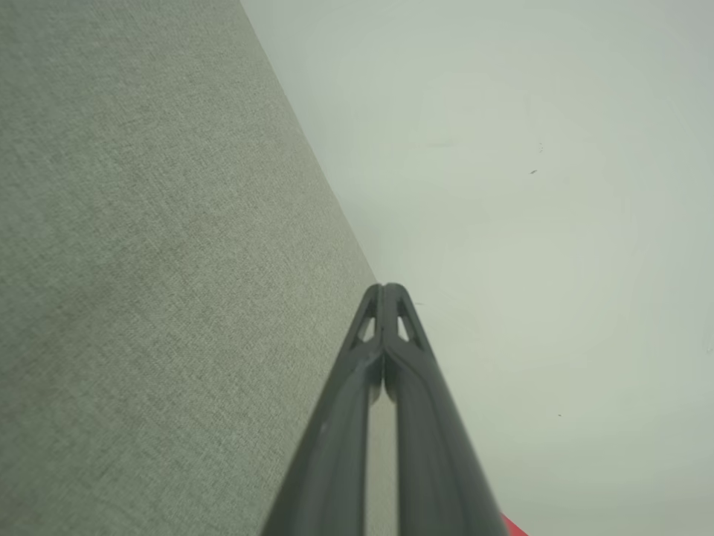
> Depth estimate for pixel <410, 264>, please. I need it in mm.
626 mm
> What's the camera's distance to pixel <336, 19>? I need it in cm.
44.8 cm
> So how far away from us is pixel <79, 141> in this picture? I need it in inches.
6.0 in
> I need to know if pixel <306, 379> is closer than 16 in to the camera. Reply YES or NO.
YES
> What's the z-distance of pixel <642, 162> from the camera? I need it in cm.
47.0 cm
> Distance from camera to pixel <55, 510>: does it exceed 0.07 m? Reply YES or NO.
YES
